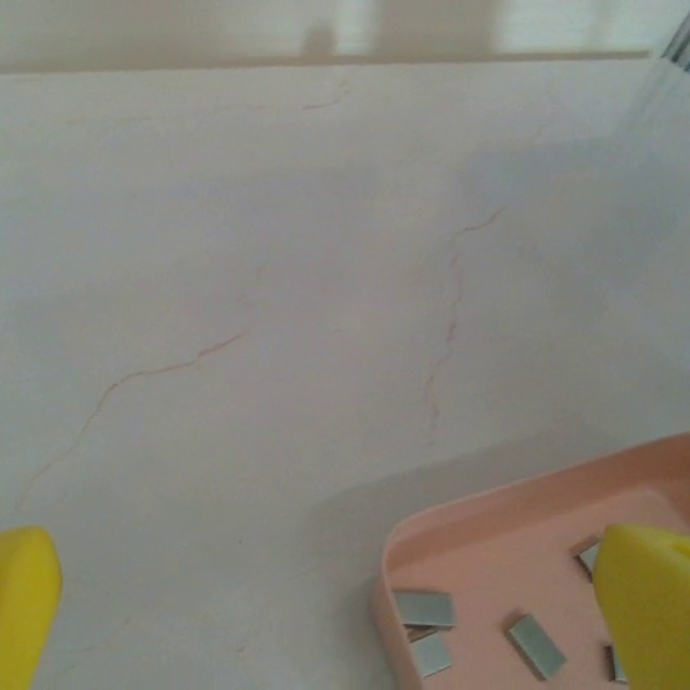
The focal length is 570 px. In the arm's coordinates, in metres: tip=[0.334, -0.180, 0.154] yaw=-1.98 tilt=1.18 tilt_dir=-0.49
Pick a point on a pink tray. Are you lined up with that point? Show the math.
Pink tray: pixel (496, 549)
Going straight down, the gripper lands: below the image
Gap right in the image ≈ 0.102 m
Gap up in the image ≈ 0.059 m
Image right, in the arm's axes = (cos(yaw), sin(yaw)) = (cos(-1.98), sin(-1.98)) = (-0.398, -0.917)
Image up, in the arm's axes = (-sin(yaw), cos(yaw)) = (0.917, -0.398)
Move = gap right × image right + gap up × image up = 0.102 × (-0.398, -0.917) + 0.059 × (0.917, -0.398) = (0.014, -0.117) m
Goal = tip + move = (0.334, -0.180) + (0.014, -0.117) = (0.348, -0.297) m
Distance to move = √(0.014² + (-0.117)²) = 0.118 m
Lined up (within 0.02 m)? 0.118 ≥ 0.02, so no
